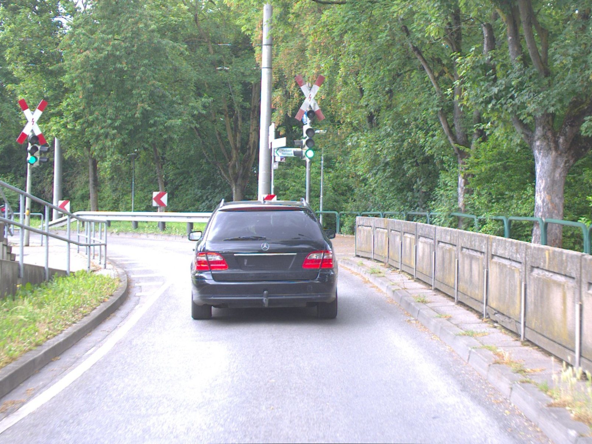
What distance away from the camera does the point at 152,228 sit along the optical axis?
43536 mm

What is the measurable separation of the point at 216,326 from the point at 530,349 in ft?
15.5

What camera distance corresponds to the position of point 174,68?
5184 centimetres

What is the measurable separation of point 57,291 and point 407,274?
280 inches

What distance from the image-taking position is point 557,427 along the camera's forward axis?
313 inches

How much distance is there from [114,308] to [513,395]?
24.1ft

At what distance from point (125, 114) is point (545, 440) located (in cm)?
4057

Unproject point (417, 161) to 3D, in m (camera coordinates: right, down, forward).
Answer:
(3.48, -1.71, 36.26)

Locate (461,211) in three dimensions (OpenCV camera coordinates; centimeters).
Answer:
(417, -27, 3178)

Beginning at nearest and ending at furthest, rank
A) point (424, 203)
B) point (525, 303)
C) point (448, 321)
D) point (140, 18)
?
1. point (525, 303)
2. point (448, 321)
3. point (424, 203)
4. point (140, 18)

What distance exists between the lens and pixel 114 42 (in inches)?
1853

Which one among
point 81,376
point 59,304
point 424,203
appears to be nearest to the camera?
point 81,376

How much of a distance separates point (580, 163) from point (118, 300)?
10.5 meters

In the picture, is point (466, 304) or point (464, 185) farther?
point (464, 185)

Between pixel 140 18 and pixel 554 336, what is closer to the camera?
pixel 554 336

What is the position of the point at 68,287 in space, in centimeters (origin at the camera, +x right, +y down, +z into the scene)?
(-313, 89, 1748)

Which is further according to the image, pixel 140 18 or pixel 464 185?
pixel 140 18

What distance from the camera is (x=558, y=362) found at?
10.5m

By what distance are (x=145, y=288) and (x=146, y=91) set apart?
2735 centimetres

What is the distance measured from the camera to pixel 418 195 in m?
39.2

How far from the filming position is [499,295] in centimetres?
1341

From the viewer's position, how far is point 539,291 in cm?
1126

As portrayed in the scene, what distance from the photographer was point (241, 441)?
794 centimetres
